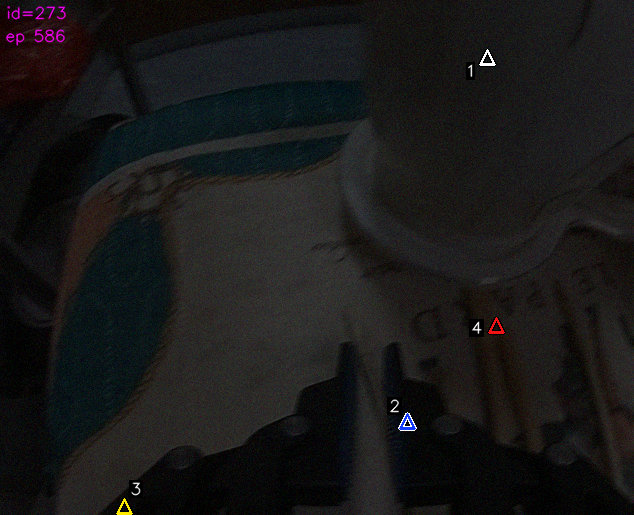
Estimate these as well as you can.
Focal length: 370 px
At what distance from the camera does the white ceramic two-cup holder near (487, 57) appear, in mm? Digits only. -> 59
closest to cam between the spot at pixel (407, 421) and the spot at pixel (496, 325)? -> spot at pixel (407, 421)
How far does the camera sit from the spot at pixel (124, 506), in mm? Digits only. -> 50
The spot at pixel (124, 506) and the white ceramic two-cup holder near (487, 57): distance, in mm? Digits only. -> 112
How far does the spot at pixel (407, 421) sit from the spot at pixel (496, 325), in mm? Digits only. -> 72
